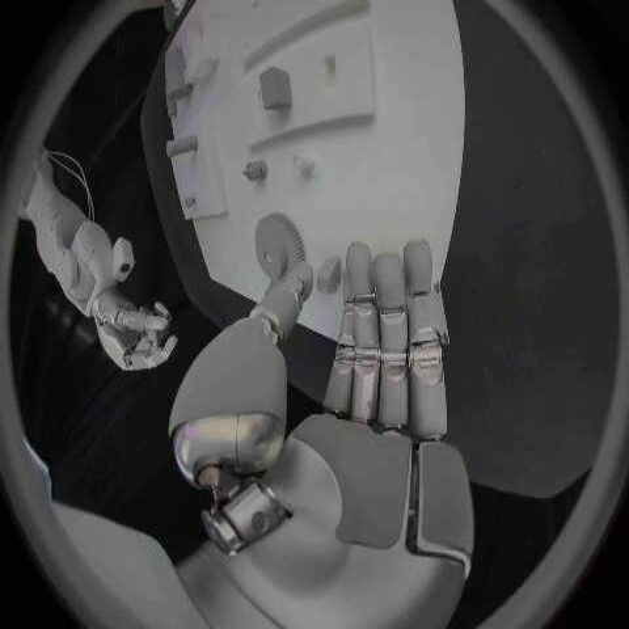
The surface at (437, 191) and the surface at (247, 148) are 162 millimetres apart.
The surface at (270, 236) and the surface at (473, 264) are 163 millimetres apart.
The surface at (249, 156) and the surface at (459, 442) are 358 millimetres apart.
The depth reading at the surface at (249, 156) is 137 millimetres.
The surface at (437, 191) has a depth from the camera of 80 millimetres.
